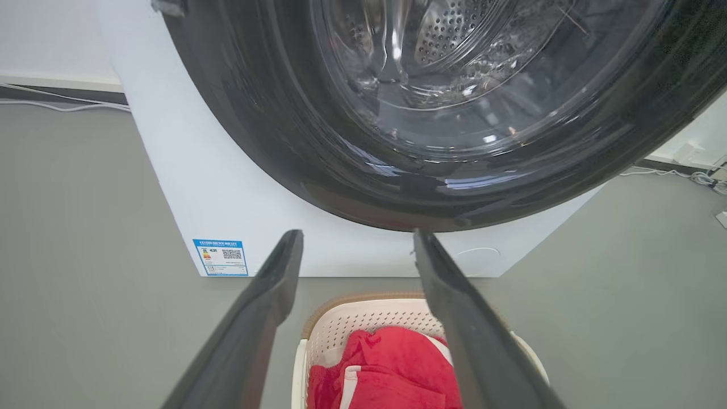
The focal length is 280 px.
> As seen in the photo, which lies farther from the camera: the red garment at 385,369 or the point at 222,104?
The red garment at 385,369
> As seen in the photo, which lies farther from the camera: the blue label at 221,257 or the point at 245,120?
The blue label at 221,257
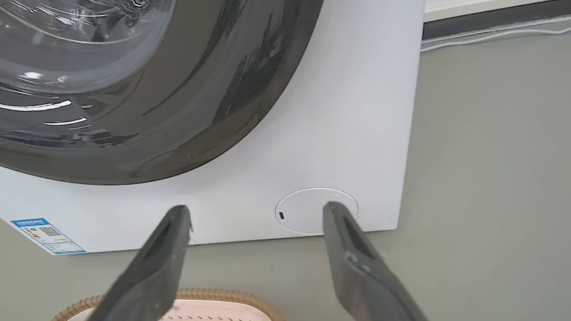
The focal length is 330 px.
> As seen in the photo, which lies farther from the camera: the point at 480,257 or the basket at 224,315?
The point at 480,257
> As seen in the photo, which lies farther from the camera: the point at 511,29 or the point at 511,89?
The point at 511,29
